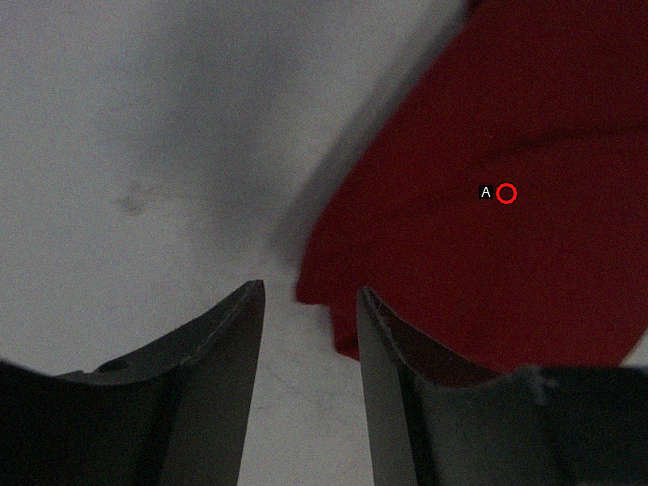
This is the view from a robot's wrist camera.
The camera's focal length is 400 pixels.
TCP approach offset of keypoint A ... 3.2 inches
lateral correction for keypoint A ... Right
